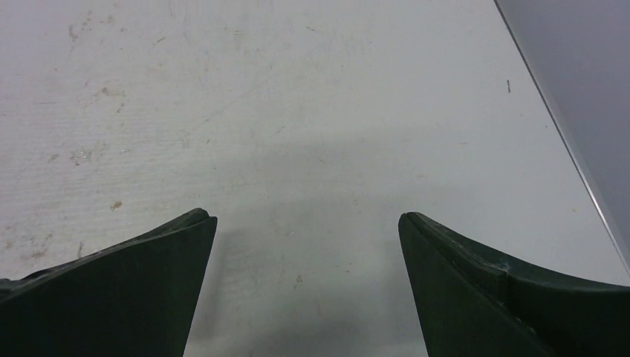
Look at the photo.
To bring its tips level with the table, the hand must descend 3.8 centimeters.
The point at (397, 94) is 0.0 centimeters above the table.
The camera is 18.1 centimeters above the table.
